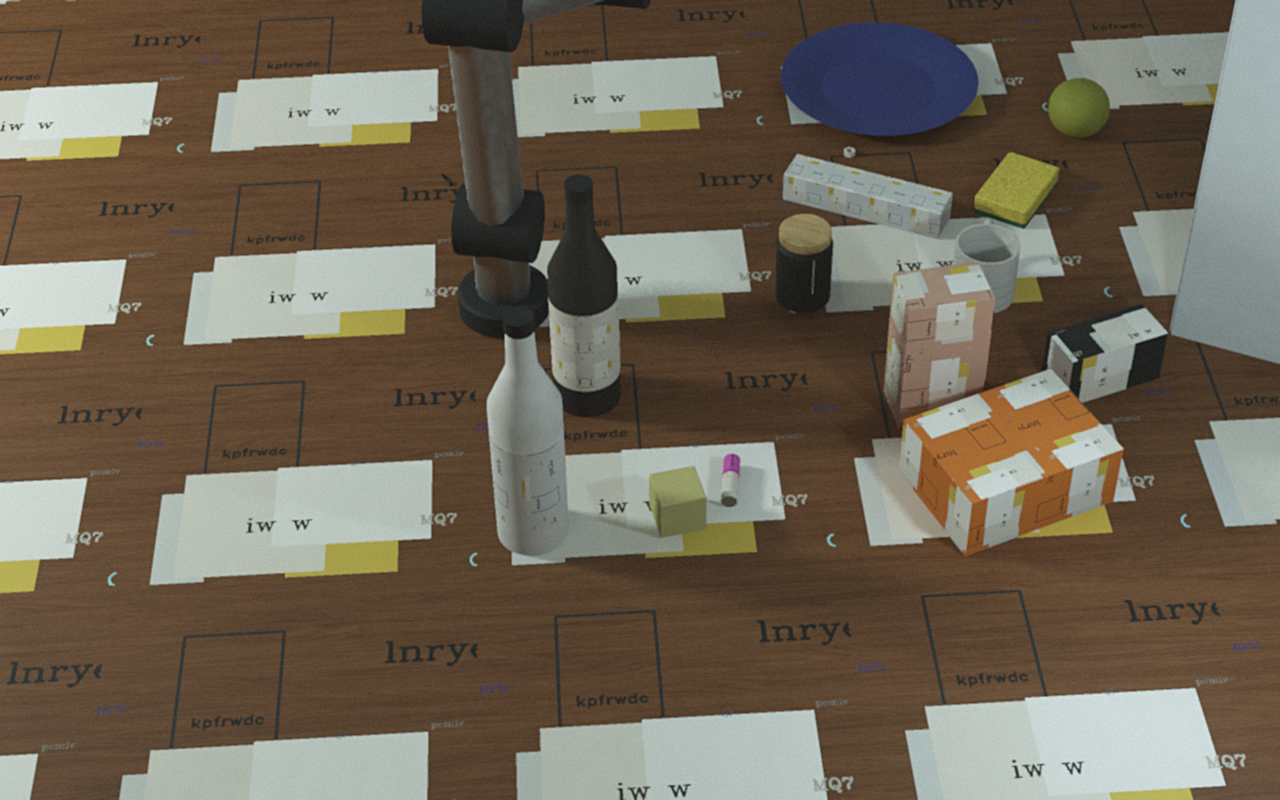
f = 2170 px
Input: Camera-to-box at (1009, 461) range (m)?
Output: The camera is 2.27 m from the box at (1009, 461).
Input: Camera-to-plate at (879, 78) range (m)?
Output: The camera is 2.91 m from the plate at (879, 78).
Input: Camera-to-jar at (804, 263) range (m)?
Output: The camera is 2.51 m from the jar at (804, 263).
Input: Camera-to-point (609, 547) range (m)?
Output: The camera is 2.30 m from point (609, 547).
Input: Camera-to-point (506, 230) range (m)?
Output: The camera is 2.45 m from point (506, 230).
